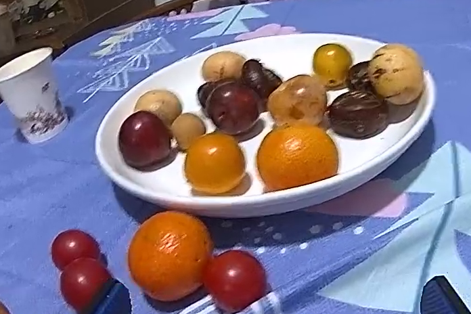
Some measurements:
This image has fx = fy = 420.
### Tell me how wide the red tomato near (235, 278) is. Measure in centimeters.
My estimate is 2.7 cm.

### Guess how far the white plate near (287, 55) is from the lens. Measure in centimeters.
The depth is 39.8 cm.

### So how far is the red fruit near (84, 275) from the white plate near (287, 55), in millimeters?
Roughly 285 mm.

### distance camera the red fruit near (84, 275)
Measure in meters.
0.195 m.

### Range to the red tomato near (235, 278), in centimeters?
About 18.7 cm.

